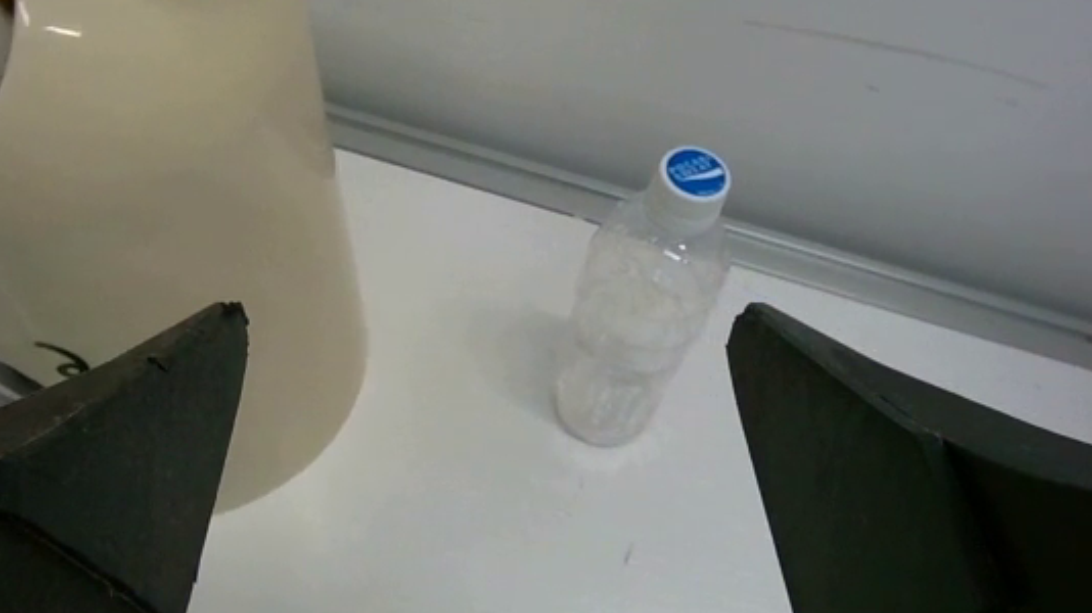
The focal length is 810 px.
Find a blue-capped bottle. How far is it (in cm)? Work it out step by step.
Position in the image: (645, 311)
Opposite edges: (583, 264), (704, 324)
Size in the image = √((704 - 583)² + (324 - 264)²) = 135 px
Real size ≈ 6.2 cm
Depth = focal length · real size / size in the image = 810 · 6.2 / 135 = 37.2 cm
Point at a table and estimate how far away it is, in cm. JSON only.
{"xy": [446, 567], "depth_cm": 42.0}
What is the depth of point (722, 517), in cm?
44.3
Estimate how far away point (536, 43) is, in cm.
57.9
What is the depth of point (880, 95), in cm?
51.7
